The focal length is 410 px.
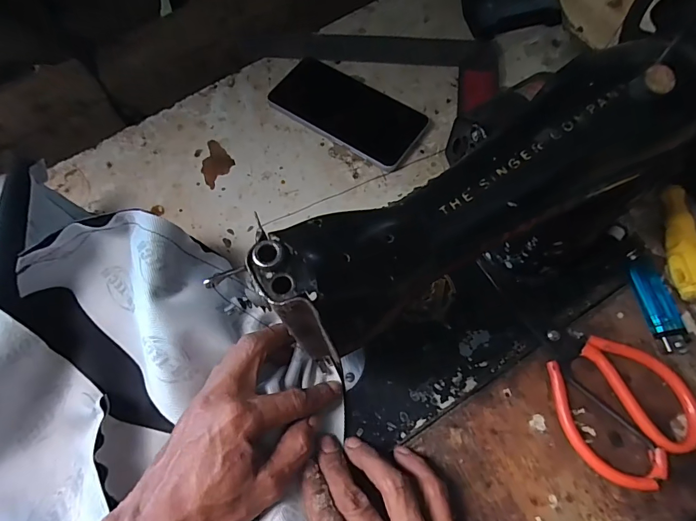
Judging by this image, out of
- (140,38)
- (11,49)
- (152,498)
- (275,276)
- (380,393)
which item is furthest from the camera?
(140,38)

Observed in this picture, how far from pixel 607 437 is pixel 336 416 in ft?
0.687

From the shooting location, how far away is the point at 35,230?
1.182ft

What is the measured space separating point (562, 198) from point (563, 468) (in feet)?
0.707

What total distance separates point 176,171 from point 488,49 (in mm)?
370

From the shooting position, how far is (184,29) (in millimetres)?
523

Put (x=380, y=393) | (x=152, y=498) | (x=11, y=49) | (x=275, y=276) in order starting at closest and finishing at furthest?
(x=275, y=276) → (x=152, y=498) → (x=380, y=393) → (x=11, y=49)

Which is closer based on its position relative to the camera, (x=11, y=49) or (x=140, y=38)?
(x=11, y=49)

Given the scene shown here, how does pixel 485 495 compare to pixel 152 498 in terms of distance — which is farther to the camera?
pixel 485 495

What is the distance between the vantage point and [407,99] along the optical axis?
1.477ft

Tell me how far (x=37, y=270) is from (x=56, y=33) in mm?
262

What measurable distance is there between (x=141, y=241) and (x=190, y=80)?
33.1 cm

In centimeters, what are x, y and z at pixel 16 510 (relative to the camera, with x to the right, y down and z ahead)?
(-24.6, 18.6, 30.6)

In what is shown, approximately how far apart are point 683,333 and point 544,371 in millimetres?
117

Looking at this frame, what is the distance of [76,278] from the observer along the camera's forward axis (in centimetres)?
37.9

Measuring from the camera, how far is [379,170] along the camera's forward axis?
0.419 m

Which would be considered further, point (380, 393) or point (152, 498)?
point (380, 393)

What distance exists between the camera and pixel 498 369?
34.3 cm

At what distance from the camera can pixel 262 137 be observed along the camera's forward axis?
44.4 cm

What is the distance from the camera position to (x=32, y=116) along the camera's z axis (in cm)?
48.5

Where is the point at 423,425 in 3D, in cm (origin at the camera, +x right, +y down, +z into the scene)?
(6.0, 13.2, 33.0)

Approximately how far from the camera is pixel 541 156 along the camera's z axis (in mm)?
214

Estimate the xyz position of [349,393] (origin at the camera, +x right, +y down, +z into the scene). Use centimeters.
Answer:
(0.2, 11.0, 34.1)
